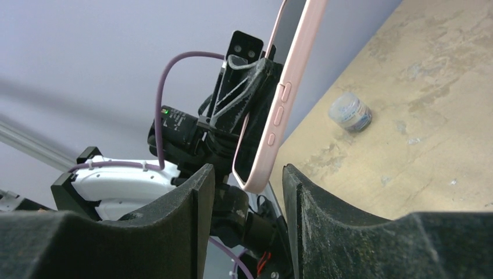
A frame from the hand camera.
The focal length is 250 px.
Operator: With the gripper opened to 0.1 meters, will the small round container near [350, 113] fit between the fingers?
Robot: Yep.
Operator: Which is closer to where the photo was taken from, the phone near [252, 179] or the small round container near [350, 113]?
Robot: The nearer to the camera, of the phone near [252, 179] and the small round container near [350, 113], is the phone.
